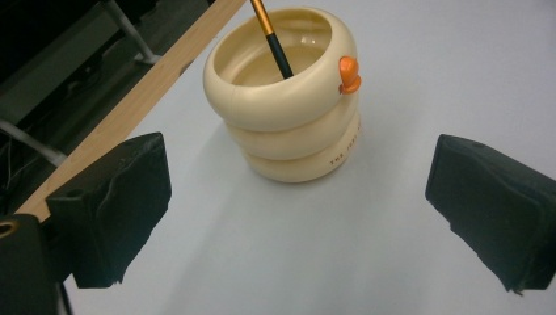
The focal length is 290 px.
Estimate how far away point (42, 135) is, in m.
1.563
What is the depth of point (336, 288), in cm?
18.3
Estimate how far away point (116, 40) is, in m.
1.909
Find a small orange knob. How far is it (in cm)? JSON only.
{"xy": [350, 85], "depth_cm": 16.7}
